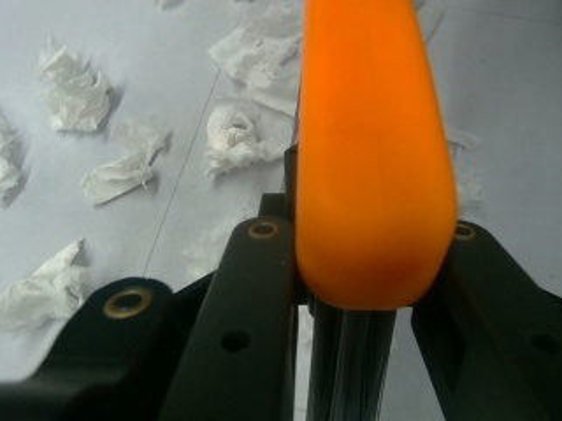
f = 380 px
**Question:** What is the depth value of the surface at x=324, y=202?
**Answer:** 67 millimeters.

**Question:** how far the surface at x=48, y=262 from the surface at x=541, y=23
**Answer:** 281 millimeters.

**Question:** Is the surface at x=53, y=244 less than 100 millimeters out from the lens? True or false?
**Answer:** False.

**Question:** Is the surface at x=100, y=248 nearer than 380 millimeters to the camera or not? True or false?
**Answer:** True.

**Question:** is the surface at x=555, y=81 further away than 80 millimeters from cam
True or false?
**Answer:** True.

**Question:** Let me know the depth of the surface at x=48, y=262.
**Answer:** 195 millimeters.

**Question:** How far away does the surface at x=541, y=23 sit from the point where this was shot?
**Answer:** 189 millimeters.

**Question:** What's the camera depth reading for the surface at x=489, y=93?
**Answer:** 183 millimeters.

